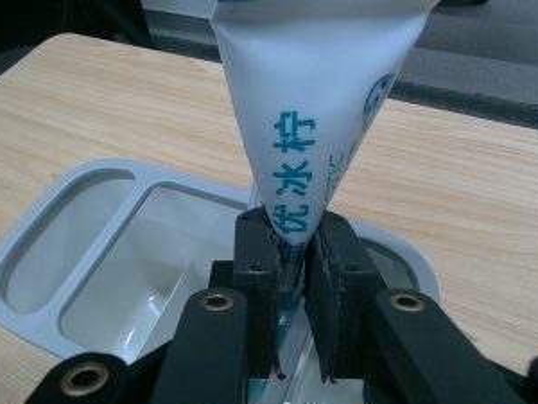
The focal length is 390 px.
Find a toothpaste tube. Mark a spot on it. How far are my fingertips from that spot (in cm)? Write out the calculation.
Where the fingertips would meet: pixel (284, 237), depth ~ 11.2 cm
Toothpaste tube: pixel (314, 52), depth ~ 6.3 cm
Ahead = object depth - fingertip depth = 6.3 - 11.2 = -4.9 cm
Right of the fingertips ~ 0.1 cm
Down from the fingertips ~ -3.3 cm
Distance = sqrt(ahead**2 + right**2 + down**2) = sqrt((-4.9)**2 + 0.1**2 + (-3.3)**2) = 5.9 cm
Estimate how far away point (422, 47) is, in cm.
135.6
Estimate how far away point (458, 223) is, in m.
0.263
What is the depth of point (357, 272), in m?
0.076
